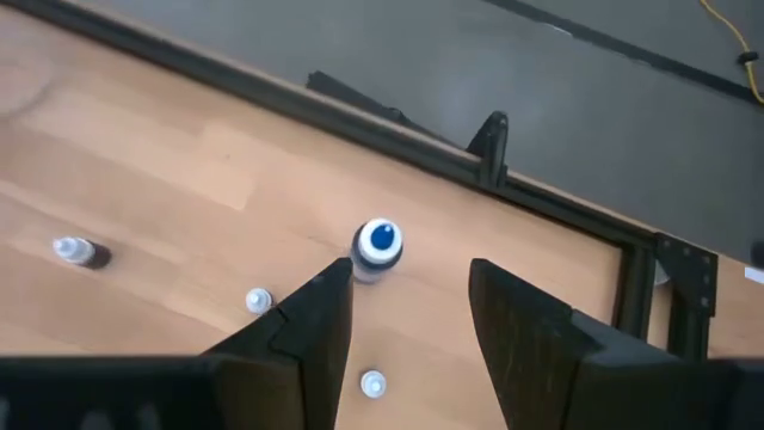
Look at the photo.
How far is the blue-capped food coloring bottle located at (380, 243) laterally from where the fingertips are? Roughly is fine. Don't use digits. Left by one centimetre
Approach-axis distance from fingertips to the blue-capped food coloring bottle located at (380, 243), please. Roughly is fine. Don't use digits. Thirteen centimetres
